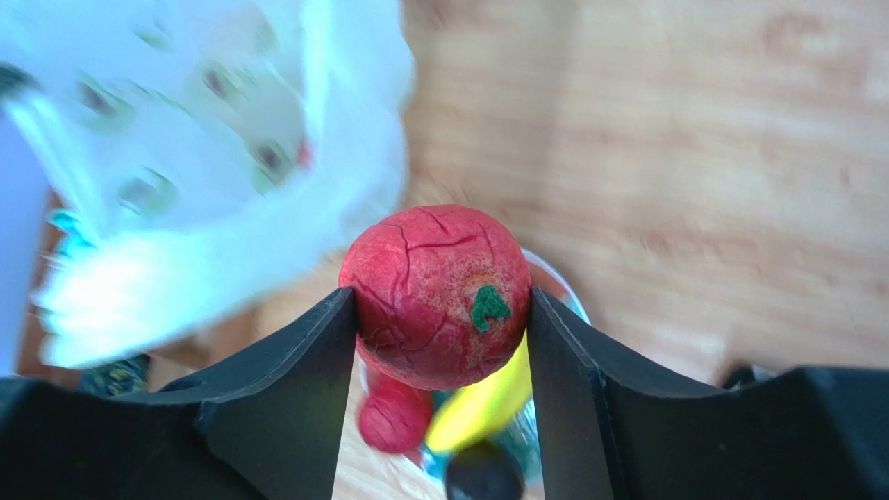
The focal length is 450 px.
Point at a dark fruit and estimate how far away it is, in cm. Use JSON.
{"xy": [483, 473], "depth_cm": 33.2}
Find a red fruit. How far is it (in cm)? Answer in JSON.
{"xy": [436, 271], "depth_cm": 12.8}
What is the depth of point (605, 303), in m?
0.382
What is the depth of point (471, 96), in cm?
44.5
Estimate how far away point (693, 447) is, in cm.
5.1
